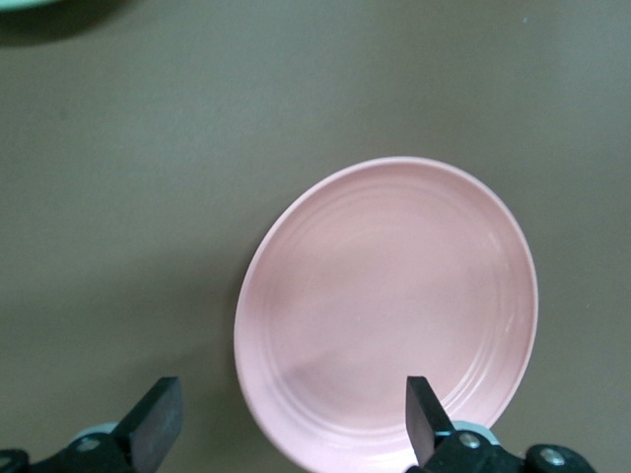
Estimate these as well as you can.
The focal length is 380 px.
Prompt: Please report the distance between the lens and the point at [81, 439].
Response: 104 millimeters

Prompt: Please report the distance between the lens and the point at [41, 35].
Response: 186 millimeters

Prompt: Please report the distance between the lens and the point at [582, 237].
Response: 290 millimeters

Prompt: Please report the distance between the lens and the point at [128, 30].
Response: 196 millimeters

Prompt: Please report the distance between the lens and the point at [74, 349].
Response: 201 millimeters

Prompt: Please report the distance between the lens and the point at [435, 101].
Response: 248 millimeters

